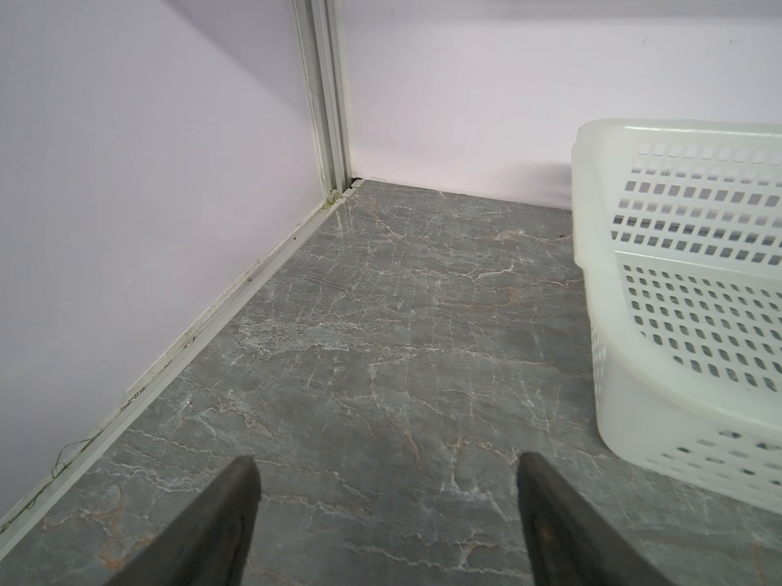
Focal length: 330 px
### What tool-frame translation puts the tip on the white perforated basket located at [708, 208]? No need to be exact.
right by 11 inches / up by 1 inch / forward by 8 inches

